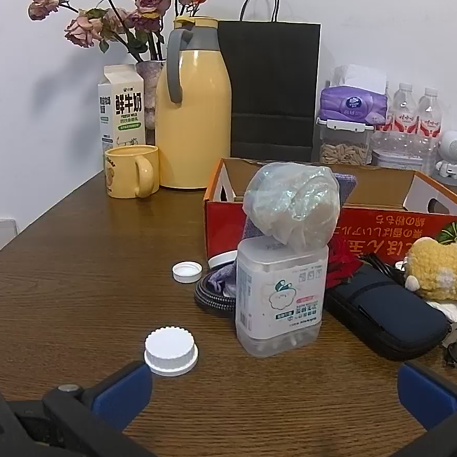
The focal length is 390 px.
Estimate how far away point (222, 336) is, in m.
0.309
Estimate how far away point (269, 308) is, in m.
0.268
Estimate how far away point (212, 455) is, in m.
0.207
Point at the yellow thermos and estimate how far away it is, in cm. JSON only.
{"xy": [192, 114], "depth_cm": 60.0}
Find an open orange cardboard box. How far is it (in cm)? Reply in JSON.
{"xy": [443, 221], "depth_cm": 40.6}
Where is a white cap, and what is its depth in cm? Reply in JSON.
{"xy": [170, 345], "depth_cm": 26.8}
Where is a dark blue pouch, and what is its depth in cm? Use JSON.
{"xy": [387, 309], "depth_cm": 30.7}
